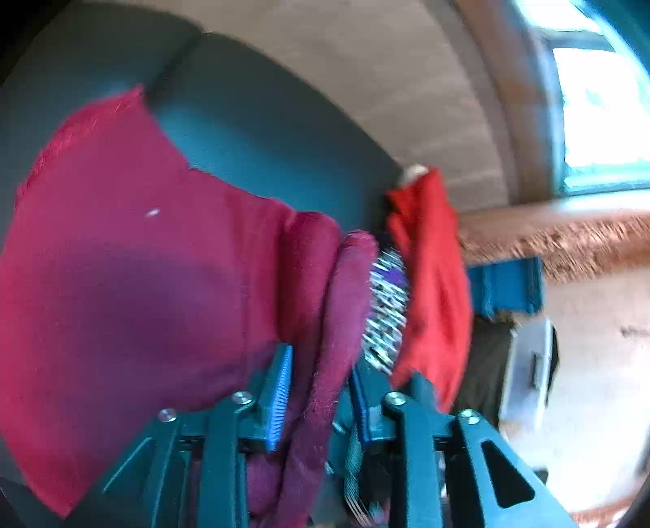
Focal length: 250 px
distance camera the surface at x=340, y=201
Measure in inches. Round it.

around 13 in

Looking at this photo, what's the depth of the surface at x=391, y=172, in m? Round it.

around 0.46 m

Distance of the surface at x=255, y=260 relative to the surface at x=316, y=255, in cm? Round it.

around 4 cm

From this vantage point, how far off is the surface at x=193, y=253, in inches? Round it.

around 5 in

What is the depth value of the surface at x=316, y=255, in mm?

around 125 mm

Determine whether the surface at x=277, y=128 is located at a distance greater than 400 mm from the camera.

no

